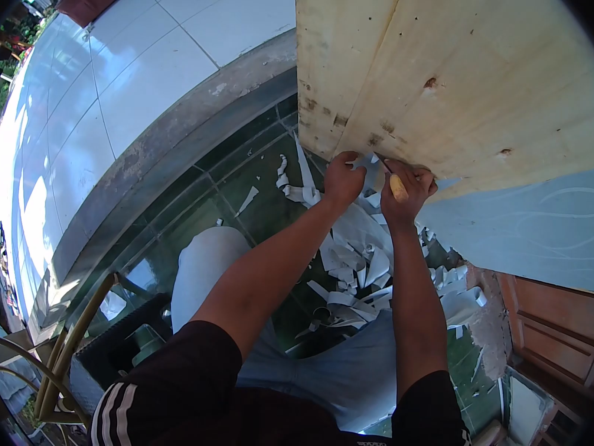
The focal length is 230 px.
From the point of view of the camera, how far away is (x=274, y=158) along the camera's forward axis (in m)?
0.725

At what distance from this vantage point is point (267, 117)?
66.2 centimetres

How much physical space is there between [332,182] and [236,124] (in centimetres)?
37.4

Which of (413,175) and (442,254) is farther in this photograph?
(442,254)

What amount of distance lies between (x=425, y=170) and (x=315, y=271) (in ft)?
1.520

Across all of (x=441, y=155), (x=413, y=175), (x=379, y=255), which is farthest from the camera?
(x=379, y=255)

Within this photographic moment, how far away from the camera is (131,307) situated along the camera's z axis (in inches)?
28.97

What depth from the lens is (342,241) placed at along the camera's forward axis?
70.7 cm

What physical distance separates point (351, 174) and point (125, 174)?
1.930 ft

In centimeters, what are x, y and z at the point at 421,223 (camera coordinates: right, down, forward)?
(41.5, 0.2, 68.3)

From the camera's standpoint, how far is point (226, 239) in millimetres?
409

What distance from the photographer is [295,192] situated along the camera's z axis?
2.331 feet

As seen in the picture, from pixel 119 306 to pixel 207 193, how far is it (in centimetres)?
65.7

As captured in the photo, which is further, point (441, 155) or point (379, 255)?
point (379, 255)

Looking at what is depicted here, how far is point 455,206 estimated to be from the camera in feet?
1.396

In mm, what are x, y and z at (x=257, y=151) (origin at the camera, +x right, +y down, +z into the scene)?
(-130, -239, 731)

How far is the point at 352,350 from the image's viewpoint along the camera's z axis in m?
0.421

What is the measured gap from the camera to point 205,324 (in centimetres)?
23.2

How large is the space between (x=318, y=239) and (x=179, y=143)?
1.404 ft

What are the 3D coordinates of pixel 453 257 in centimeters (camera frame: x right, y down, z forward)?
(60.5, 13.2, 72.7)

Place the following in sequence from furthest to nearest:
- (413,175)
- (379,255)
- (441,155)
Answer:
1. (379,255)
2. (413,175)
3. (441,155)

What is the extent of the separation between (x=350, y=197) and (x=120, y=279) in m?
0.949
